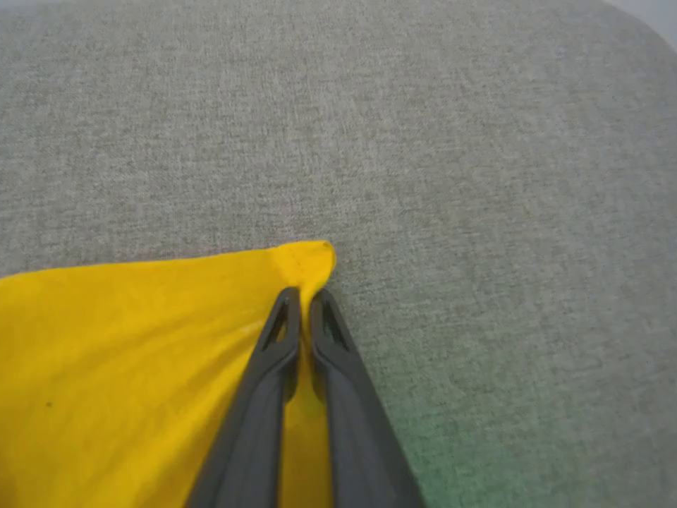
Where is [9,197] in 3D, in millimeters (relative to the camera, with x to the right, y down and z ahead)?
(-101, -18, 95)

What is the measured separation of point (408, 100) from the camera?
13.5 cm

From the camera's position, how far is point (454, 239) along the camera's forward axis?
11.8cm

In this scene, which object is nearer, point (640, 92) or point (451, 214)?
point (451, 214)

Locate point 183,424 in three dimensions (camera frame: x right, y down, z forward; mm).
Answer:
(-40, 44, 85)

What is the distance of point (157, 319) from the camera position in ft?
0.30

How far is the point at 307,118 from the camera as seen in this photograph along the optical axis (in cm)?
12.4

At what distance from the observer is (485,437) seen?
0.10 meters

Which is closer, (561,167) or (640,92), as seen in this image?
(561,167)

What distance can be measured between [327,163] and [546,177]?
0.272 feet

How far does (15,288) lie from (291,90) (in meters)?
0.11

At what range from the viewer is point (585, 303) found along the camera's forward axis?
12.2 cm

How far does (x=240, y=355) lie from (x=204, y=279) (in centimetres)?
2.4

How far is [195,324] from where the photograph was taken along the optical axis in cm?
9.5

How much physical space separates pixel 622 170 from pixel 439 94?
0.08 m

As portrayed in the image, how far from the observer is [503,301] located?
115 millimetres

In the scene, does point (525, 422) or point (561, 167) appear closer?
point (525, 422)
